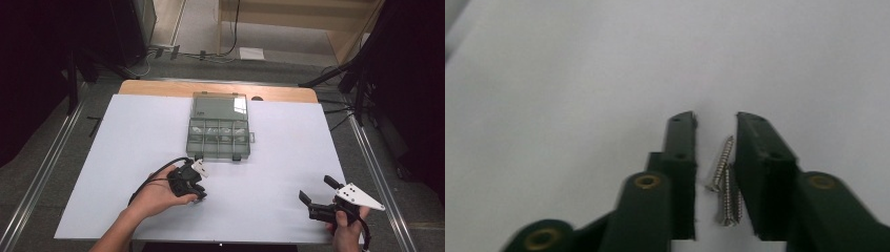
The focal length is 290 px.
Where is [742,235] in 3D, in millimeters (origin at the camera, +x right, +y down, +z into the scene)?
(31, 45, 118)

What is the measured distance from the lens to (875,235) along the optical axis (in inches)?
2.08

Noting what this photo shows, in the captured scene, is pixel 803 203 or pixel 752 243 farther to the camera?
pixel 752 243

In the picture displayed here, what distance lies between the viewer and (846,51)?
13.5 centimetres

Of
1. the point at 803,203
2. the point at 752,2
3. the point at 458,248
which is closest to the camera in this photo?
the point at 803,203

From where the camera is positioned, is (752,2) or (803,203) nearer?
(803,203)

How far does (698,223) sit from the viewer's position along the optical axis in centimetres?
11.8

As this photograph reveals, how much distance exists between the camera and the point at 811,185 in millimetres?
69

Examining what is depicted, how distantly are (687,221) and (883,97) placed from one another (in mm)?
118

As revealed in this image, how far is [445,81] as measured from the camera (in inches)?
4.56

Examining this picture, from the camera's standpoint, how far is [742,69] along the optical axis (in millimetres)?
128

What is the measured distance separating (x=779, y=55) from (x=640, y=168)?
80 mm

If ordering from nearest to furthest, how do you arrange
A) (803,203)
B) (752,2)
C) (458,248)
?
(803,203)
(458,248)
(752,2)

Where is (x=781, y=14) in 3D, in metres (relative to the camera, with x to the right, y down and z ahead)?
(0.054, -0.052, 0.134)

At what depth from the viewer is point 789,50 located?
0.132 meters

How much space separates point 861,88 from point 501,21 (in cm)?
16.0

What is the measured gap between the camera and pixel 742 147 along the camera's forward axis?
0.309 feet

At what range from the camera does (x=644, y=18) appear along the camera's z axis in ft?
0.418

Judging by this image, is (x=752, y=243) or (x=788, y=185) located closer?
(x=788, y=185)

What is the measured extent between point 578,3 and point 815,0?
0.109 meters

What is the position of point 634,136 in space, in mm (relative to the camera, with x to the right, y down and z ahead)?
(-13, 4, 120)

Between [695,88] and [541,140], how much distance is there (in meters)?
0.065
